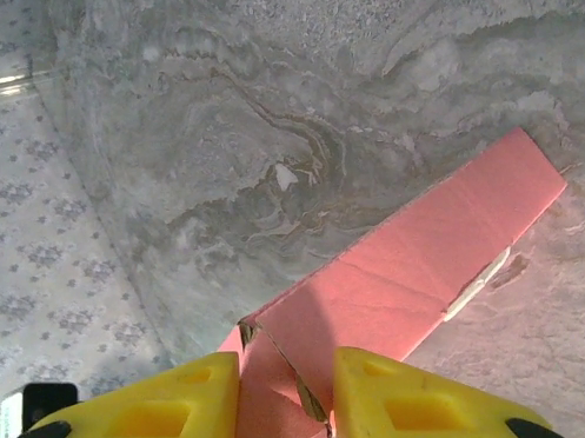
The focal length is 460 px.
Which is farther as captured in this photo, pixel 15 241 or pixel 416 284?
pixel 15 241

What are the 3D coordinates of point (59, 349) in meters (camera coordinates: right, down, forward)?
(-0.359, 0.200, 0.706)

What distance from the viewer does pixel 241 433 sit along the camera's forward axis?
0.09 metres

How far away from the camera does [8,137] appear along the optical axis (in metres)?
0.76

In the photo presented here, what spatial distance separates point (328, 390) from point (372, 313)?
23mm

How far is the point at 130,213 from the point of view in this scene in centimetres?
60.8

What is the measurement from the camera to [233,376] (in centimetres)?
8.2

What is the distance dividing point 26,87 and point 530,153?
85.1cm

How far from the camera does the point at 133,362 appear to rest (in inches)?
29.57

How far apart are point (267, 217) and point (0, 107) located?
0.68 meters

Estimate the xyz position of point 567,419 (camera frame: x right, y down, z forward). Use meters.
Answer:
(0.120, 0.087, 0.205)

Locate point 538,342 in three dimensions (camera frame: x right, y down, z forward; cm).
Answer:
(10.6, 5.3, 20.1)

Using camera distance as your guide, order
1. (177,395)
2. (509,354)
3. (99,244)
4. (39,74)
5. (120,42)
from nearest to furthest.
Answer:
(177,395)
(509,354)
(120,42)
(39,74)
(99,244)

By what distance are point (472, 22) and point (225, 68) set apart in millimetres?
178

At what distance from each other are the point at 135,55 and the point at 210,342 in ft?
1.08

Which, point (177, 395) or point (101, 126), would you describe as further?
point (101, 126)

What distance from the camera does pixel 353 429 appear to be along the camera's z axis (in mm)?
70

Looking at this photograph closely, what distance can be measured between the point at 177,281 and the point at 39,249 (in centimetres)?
32.1

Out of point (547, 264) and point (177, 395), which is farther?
point (547, 264)

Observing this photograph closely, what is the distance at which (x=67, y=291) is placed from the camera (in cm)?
73.5

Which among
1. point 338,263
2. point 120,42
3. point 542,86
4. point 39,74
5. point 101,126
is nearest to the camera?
point 338,263

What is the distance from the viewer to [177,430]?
0.07 meters

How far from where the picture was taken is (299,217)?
30.3cm
